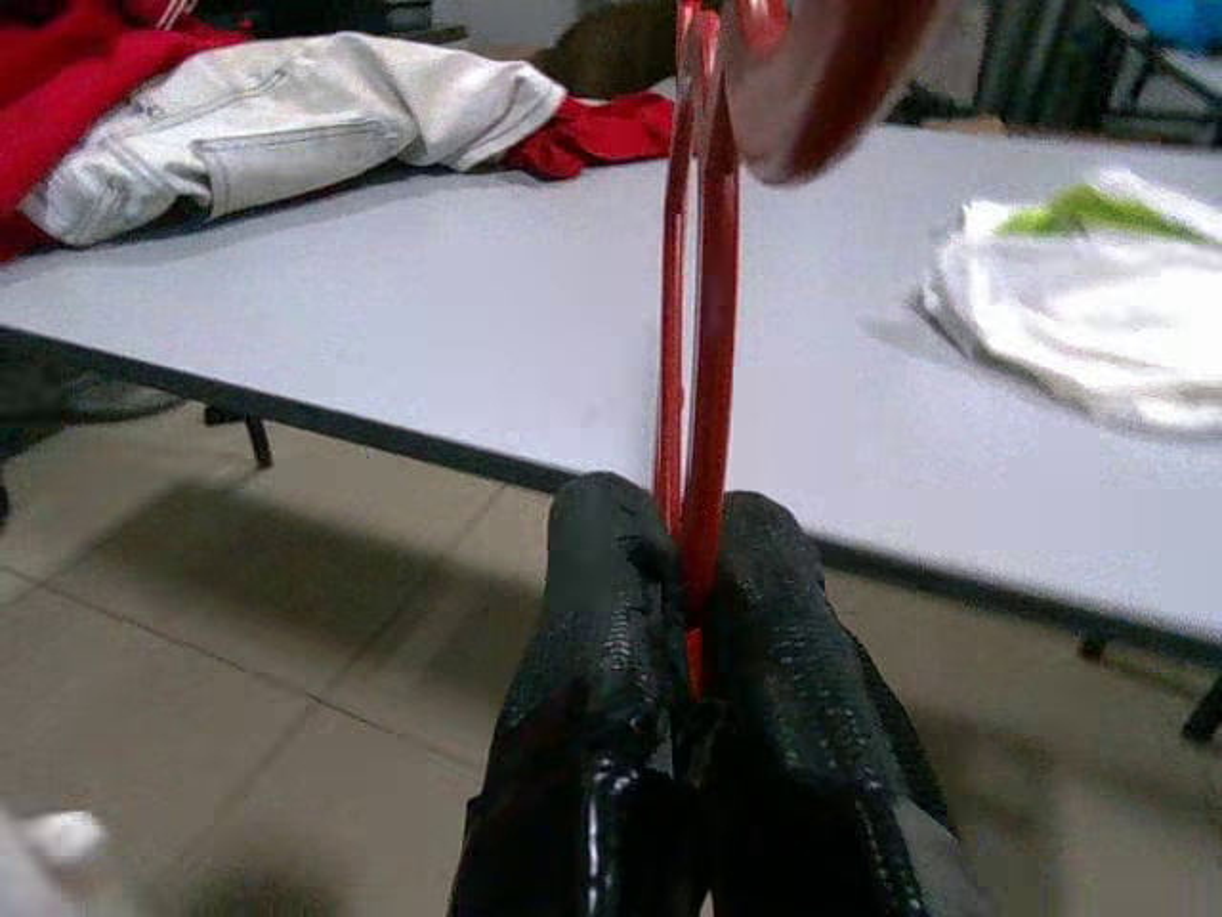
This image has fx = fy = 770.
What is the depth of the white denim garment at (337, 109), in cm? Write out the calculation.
Physical size: about 31.9 cm
Opposite edges: (57, 166), (535, 70)
Size in pixels = sqrt((535 - 57)^2 + (166 - 70)^2) = 488 px
Distance = focal length * physical size / size in pixels = 770 * 31.9 / 488 = 50.3 cm
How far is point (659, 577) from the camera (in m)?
0.071
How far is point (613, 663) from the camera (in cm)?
6.0
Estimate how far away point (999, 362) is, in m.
0.341
